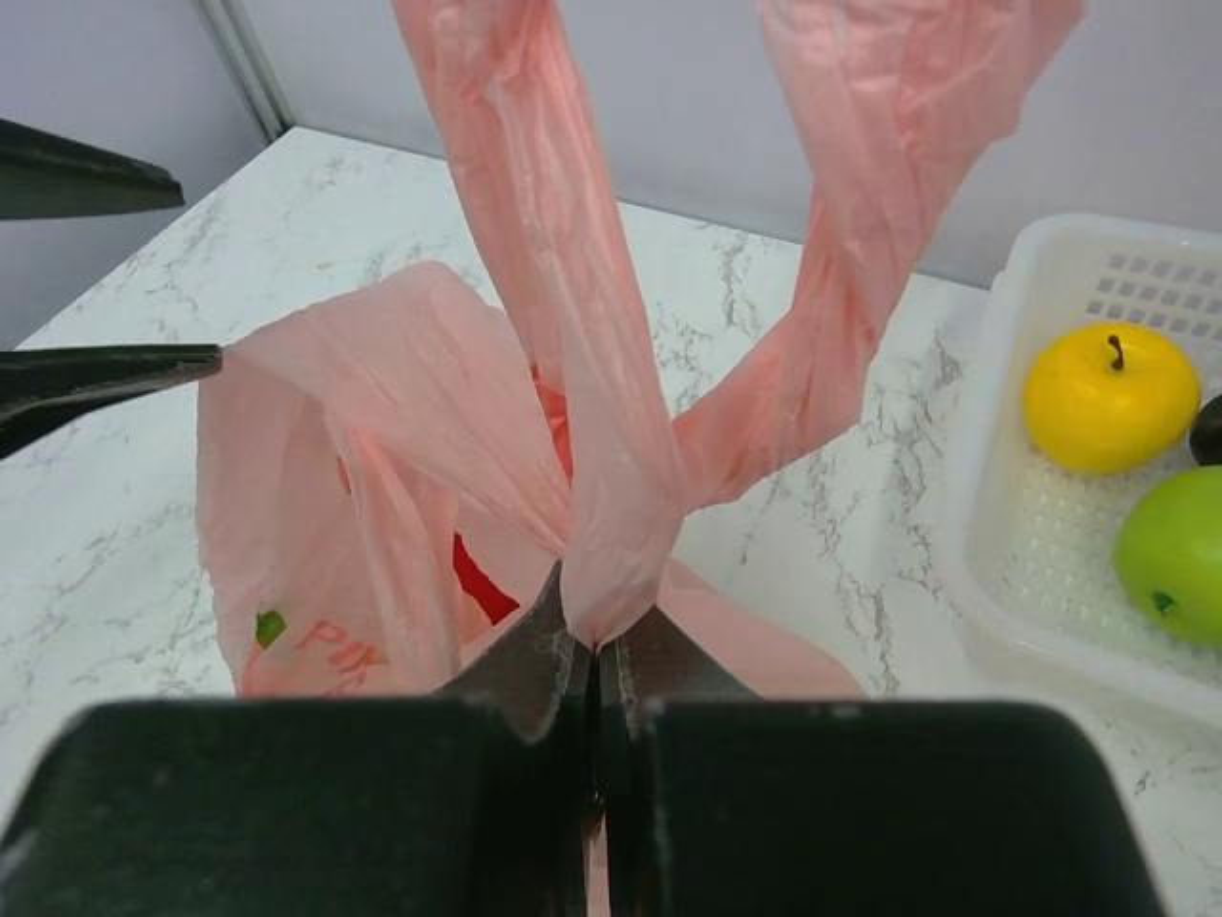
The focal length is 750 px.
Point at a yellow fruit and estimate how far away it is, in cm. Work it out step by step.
Pixel: (1114, 390)
Endpoints: (1077, 331), (1142, 461)
Size in pixels = √((1142 − 1077)² + (461 − 331)²) = 145 px
True size ≈ 7.4 cm
Depth = focal length × true size ÷ size in pixels = 750 × 7.4 ÷ 145 = 38.3 cm
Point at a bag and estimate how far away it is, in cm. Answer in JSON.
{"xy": [413, 444], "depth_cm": 13.9}
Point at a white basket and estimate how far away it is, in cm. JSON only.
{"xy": [1028, 530], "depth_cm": 40.5}
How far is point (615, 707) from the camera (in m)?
0.075
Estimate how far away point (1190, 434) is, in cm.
39.7
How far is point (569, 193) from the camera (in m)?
0.079
